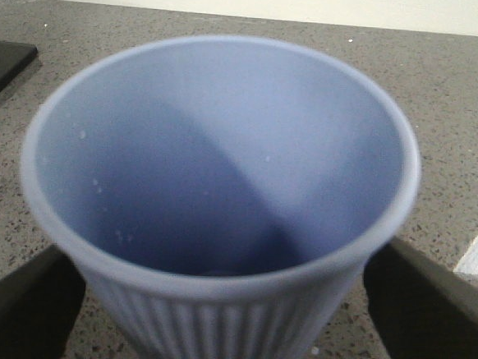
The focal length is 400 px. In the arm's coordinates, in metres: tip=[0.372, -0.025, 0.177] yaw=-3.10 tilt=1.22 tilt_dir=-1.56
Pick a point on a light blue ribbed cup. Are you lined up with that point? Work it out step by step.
Light blue ribbed cup: pixel (221, 178)
Where the gripper would land if lowered vertically: (223, 357)
Gap right in the image ~ -0.005 m
Gap up in the image ~ 0.026 m
Image right, in the arm's axes = (cos(yaw), sin(yaw)) = (cos(-3.10), sin(-3.10)) = (-0.999, -0.042)
Image up, in the arm's axes = (-sin(yaw), cos(yaw)) = (0.042, -0.999)
Move = gap right * image right + gap up * image up = -0.005 * (-0.999, -0.042) + 0.026 * (0.042, -0.999) = (0.006, -0.026) m
Target = tip + move = (0.372, -0.025) + (0.006, -0.026) = (0.378, -0.051) m
Length of the move = sqrt(0.006**2 + (-0.026)**2) = 0.027 m
Lined up (within 0.02 m)? 0.027 >= 0.02, so no
